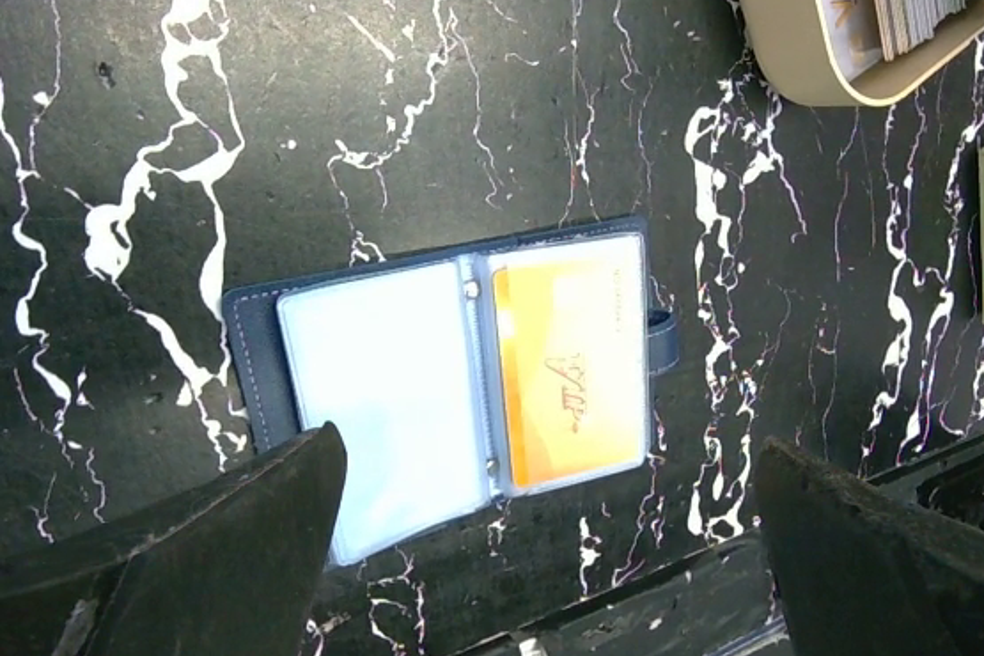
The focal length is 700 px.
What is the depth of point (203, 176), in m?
0.198
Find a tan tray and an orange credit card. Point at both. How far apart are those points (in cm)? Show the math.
Tan tray: pixel (782, 2), depth ~ 25.2 cm
Orange credit card: pixel (570, 316), depth ~ 25.6 cm
Gap across the image ~ 13.9 cm
Depth gap = 25.6 - 25.2 = 0.4 cm
Total distance = sqrt(gap across the image**2 + depth gap**2) = sqrt(13.9**2 + 0.4**2) = 13.9 cm
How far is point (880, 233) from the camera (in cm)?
36.3
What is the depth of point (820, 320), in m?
0.356
